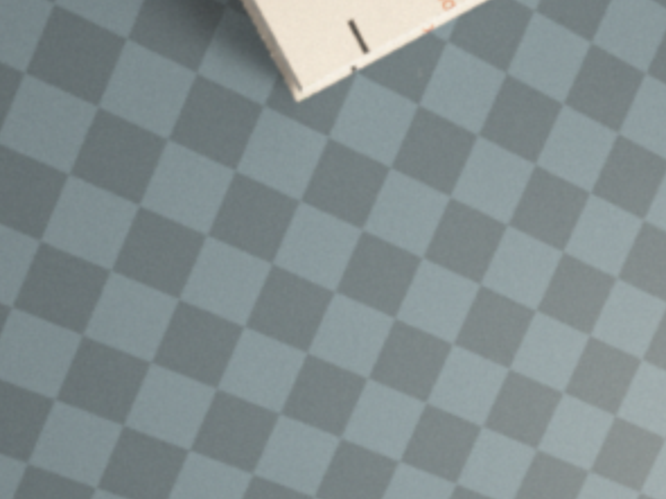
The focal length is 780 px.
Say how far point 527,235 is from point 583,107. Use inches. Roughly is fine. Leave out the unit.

2

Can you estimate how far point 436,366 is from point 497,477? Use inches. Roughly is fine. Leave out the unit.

2

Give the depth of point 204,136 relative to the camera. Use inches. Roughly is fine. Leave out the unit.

9

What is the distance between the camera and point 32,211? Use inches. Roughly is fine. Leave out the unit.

9

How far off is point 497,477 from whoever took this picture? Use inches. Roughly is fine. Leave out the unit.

10

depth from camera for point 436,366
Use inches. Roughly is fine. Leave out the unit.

10

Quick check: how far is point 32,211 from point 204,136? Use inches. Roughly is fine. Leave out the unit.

2

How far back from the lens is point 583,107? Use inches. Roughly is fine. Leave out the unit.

10

